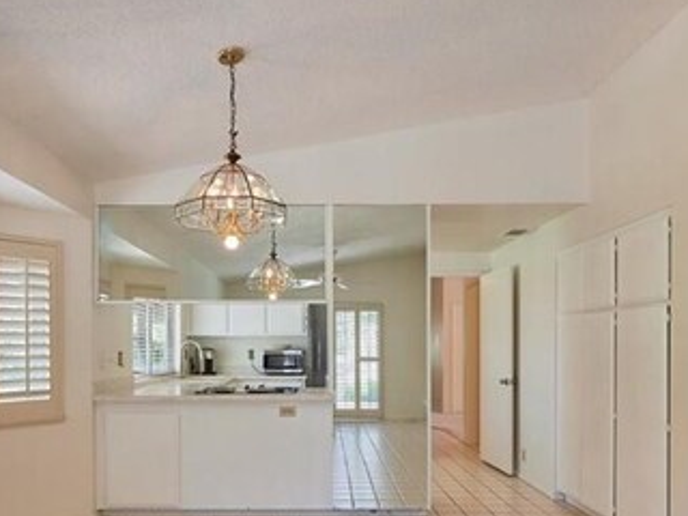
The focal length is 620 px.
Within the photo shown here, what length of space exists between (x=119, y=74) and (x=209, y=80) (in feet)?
1.49

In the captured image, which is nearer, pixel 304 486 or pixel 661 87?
pixel 661 87

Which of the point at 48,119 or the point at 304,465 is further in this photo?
the point at 304,465

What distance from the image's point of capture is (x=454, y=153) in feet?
15.7

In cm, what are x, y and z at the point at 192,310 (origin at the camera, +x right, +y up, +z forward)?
(-125, -46, 516)

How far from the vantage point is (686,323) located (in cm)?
334

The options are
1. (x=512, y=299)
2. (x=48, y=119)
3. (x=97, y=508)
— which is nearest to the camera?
(x=48, y=119)

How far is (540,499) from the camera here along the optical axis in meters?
4.95

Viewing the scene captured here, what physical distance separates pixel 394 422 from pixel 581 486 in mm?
1526

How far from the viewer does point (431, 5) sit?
2995 millimetres

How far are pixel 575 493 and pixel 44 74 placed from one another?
174 inches

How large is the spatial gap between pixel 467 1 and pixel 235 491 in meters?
3.54

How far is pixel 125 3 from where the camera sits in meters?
2.62

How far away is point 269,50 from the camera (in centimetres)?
319

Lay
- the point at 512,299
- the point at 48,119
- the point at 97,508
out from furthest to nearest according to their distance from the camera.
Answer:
the point at 512,299 > the point at 97,508 > the point at 48,119

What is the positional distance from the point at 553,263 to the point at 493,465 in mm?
2363

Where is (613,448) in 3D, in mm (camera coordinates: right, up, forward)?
(1812, -1284, 4030)

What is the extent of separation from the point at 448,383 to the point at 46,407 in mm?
7717

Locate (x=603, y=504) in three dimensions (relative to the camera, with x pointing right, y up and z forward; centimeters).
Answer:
(180, -171, 412)

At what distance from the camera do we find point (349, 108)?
416 cm

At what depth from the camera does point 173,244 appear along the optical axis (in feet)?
15.9

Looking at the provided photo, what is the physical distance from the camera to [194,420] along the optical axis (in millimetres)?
4545
